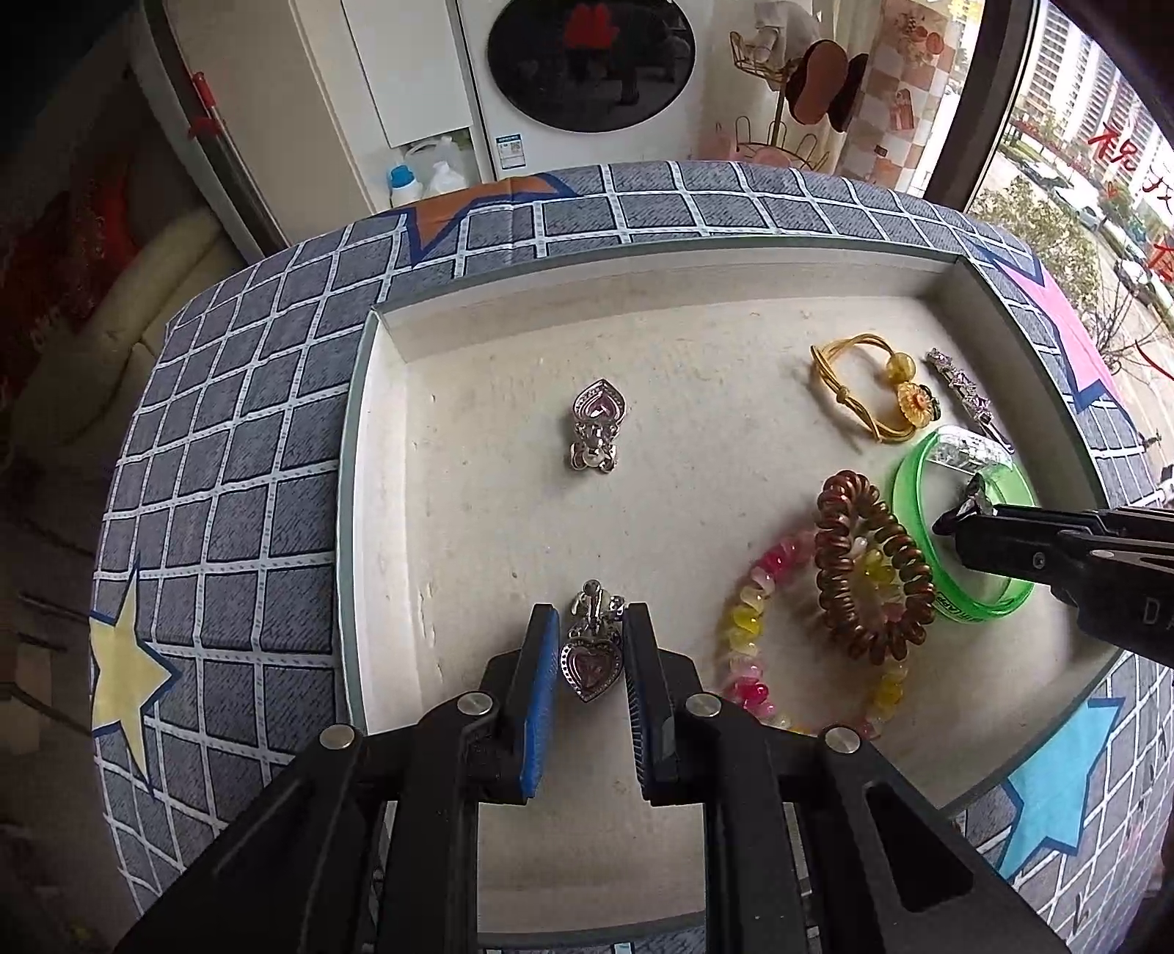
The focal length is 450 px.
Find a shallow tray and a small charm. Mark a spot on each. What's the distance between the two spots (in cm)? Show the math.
Shallow tray: at (467, 521), depth ≈ 14.7 cm
Small charm: at (596, 412), depth ≈ 15.1 cm
Offset across the image ≈ 5.7 cm
Depth offset = 15.1 - 14.7 = 0.4 cm
Total distance = √(offset across the image² + depth offset²) = √(5.7² + 0.4²) = 5.7 cm
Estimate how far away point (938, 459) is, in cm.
13.9
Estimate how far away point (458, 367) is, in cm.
17.4
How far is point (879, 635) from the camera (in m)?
0.11
